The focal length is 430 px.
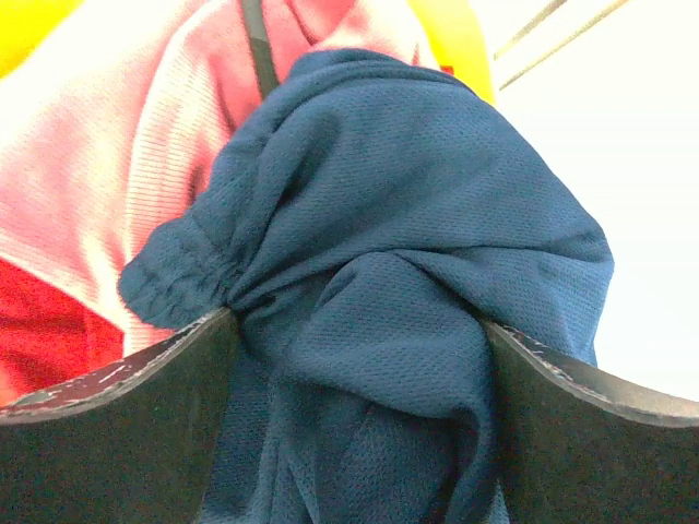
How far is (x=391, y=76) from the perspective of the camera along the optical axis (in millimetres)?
133

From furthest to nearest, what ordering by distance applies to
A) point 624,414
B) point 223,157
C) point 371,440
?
point 223,157 → point 371,440 → point 624,414

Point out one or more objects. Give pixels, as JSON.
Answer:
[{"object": "crumpled navy mesh cloth", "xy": [415, 218]}]

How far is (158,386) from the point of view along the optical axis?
0.306ft

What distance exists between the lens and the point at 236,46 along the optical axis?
0.508 feet

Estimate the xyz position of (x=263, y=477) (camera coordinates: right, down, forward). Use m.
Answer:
(-0.027, 0.063, 0.126)

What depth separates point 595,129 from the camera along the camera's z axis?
236mm

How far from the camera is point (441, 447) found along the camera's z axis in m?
0.115

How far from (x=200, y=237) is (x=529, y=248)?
0.099 metres

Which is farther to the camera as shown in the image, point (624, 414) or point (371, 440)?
point (371, 440)

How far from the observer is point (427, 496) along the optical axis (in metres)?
0.111

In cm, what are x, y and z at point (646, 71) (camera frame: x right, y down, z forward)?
(14.2, -9.5, 20.6)

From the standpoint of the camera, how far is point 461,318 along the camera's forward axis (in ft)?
0.400

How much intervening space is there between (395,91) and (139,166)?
8.6 centimetres

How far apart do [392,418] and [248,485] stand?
2.16 inches

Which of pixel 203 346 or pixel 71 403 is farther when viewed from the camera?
pixel 203 346

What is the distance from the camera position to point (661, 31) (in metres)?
0.199

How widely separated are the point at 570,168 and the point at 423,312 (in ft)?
0.631
